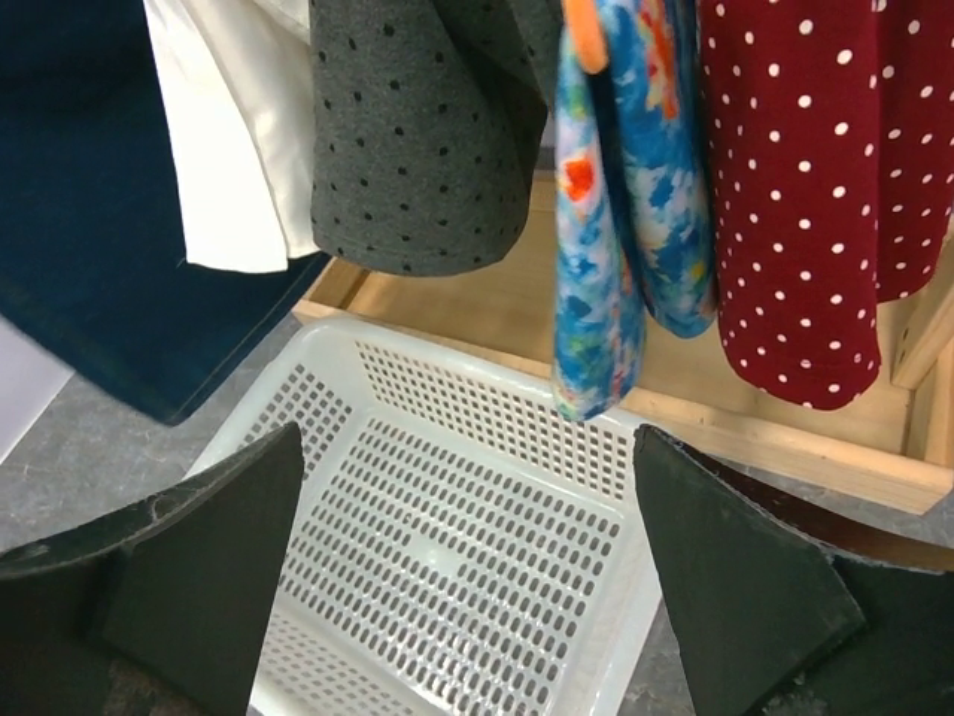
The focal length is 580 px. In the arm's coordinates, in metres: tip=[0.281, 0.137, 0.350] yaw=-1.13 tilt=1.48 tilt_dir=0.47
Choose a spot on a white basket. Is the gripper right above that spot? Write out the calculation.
White basket: pixel (447, 355)
Going straight down, the gripper lands at: (598, 645)
Error right in the image ≈ -0.082 m
Error up in the image ≈ 0.196 m
Image right, in the arm's axes = (cos(yaw), sin(yaw)) = (cos(-1.13), sin(-1.13)) = (0.427, -0.904)
Image up, in the arm's axes = (-sin(yaw), cos(yaw)) = (0.904, 0.427)
Move = error right × image right + error up × image up = -0.082 × (0.427, -0.904) + 0.196 × (0.904, 0.427) = (0.142, 0.158) m
Target = tip + move = (0.281, 0.137) + (0.142, 0.158) = (0.423, 0.295) m
Distance to move = √(0.142² + 0.158²) = 0.212 m
Lined up (within 0.02 m)? 0.212 ≥ 0.02, so no
